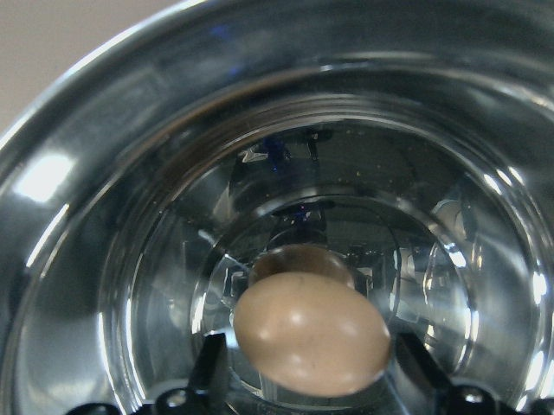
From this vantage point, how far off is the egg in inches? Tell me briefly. 5.2 inches or so.
